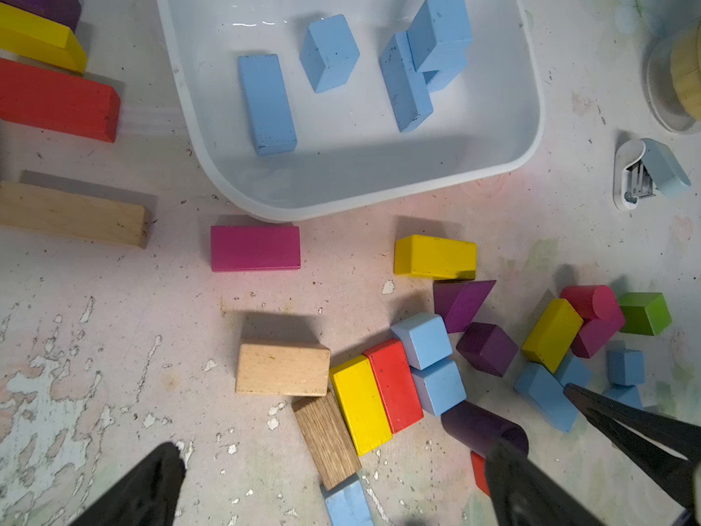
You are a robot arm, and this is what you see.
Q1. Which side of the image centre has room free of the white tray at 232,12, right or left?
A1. Right

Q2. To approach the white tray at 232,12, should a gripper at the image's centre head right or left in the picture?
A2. Left

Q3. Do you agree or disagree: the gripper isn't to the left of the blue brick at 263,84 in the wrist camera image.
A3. Agree

